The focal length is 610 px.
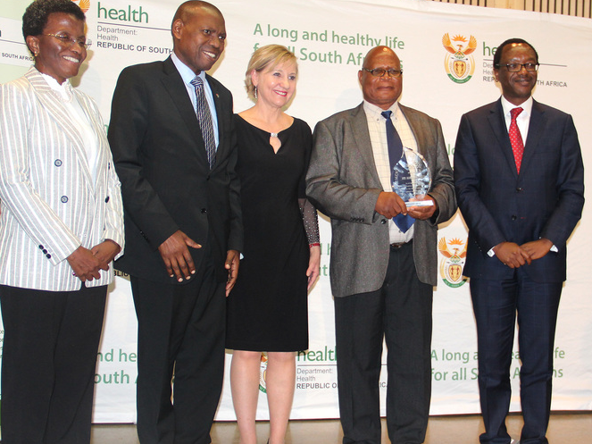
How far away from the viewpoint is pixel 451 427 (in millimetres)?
3790

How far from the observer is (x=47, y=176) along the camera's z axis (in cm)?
220

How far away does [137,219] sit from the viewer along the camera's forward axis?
239 cm

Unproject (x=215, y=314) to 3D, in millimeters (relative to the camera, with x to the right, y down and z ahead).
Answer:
(-339, 392, 2574)

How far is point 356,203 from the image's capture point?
9.19 ft

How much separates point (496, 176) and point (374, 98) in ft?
2.34

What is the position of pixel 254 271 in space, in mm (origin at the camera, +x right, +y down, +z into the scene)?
(-195, 229, 2840)

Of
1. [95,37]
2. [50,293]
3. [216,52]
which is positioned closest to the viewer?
[50,293]

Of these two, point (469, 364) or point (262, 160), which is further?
point (469, 364)

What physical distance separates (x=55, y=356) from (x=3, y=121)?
2.81 feet

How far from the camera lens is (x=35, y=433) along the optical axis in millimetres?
2170

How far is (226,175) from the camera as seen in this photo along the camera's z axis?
2.66 metres

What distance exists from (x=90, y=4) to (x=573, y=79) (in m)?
3.30

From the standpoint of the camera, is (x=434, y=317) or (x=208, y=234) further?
(x=434, y=317)

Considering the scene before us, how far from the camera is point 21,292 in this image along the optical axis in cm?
213

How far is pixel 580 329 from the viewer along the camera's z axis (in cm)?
428

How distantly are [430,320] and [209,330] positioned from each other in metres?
1.12

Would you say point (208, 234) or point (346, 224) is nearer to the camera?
point (208, 234)

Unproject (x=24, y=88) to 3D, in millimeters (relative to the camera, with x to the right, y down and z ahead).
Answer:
(-976, -479, 2210)

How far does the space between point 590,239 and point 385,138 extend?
2174mm

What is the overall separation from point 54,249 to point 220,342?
829 millimetres

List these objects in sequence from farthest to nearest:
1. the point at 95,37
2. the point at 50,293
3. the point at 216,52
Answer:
1. the point at 95,37
2. the point at 216,52
3. the point at 50,293

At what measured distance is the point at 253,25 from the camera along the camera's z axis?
3.91 m
